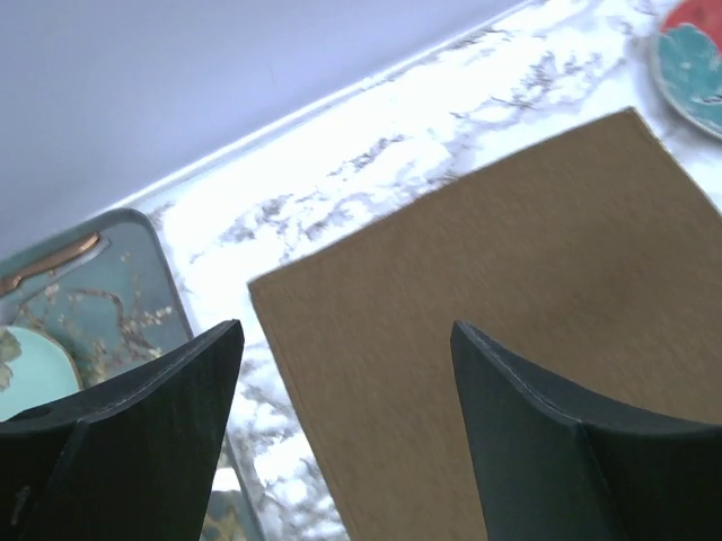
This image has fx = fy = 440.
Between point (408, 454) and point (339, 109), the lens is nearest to point (408, 454).
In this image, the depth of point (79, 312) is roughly 468 millimetres.
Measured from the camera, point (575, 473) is 64 millimetres away.
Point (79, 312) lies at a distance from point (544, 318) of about 485 millimetres.
